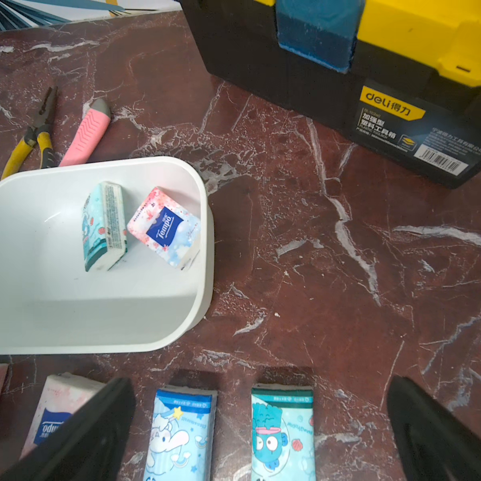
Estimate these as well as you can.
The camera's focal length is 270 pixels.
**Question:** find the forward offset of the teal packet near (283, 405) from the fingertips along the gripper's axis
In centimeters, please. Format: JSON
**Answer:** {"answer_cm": 8}

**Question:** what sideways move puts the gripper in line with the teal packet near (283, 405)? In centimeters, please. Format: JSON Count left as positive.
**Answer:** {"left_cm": -2}

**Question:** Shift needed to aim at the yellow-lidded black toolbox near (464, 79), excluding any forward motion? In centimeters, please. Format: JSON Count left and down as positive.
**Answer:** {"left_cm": -12, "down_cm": -9}

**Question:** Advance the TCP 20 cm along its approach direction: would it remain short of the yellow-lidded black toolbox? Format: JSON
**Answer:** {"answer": false}

